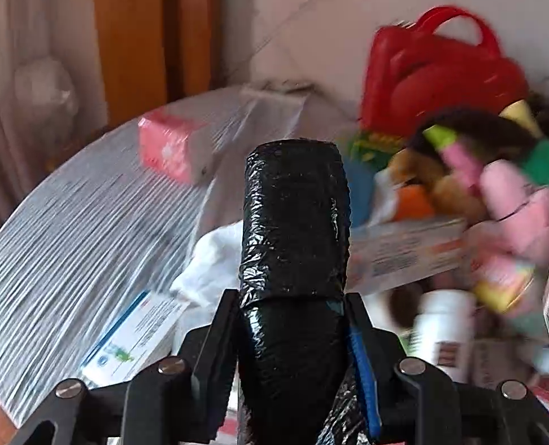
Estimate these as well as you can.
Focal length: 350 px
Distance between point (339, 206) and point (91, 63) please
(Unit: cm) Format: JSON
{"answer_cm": 132.7}

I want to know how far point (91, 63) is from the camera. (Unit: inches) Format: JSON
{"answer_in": 42.4}

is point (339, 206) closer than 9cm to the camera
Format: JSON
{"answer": false}

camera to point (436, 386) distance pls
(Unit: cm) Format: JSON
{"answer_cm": 6.5}

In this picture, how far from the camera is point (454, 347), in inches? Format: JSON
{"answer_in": 8.5}

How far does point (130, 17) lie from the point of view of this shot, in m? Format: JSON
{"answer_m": 0.737}

